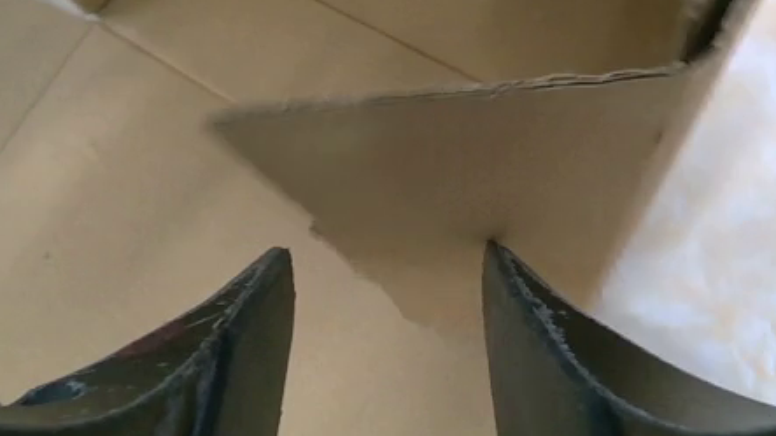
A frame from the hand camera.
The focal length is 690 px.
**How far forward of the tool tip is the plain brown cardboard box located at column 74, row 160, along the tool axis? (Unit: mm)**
121 millimeters

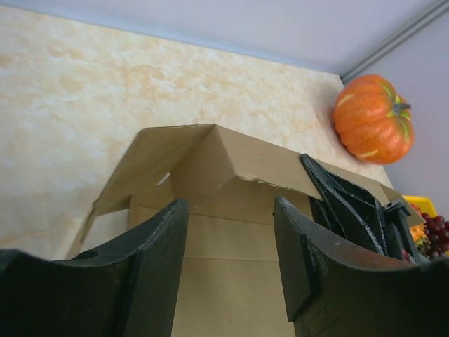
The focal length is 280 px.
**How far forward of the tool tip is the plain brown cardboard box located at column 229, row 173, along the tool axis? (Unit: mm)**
38 millimeters

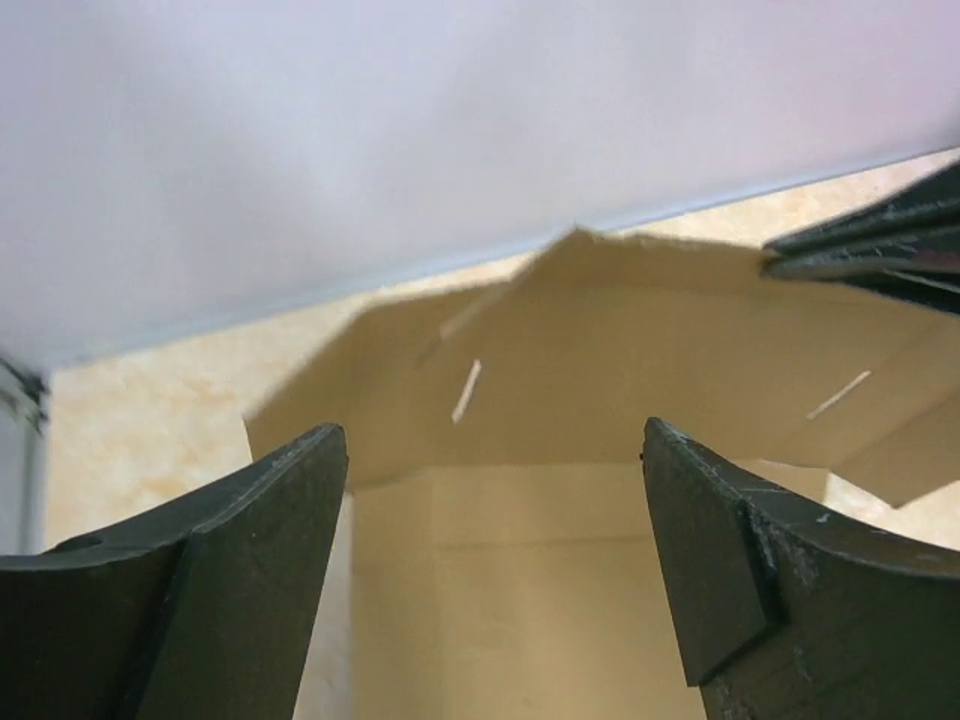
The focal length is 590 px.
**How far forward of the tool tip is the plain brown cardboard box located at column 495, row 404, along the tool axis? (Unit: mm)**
114 millimeters

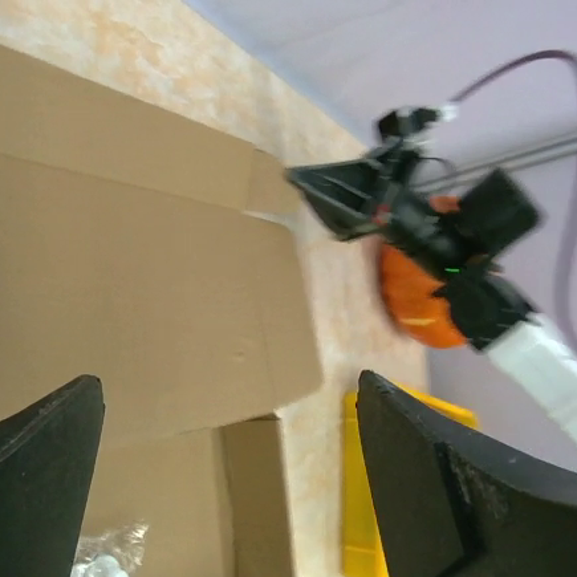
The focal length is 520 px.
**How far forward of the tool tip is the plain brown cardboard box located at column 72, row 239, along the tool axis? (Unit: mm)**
164 millimeters

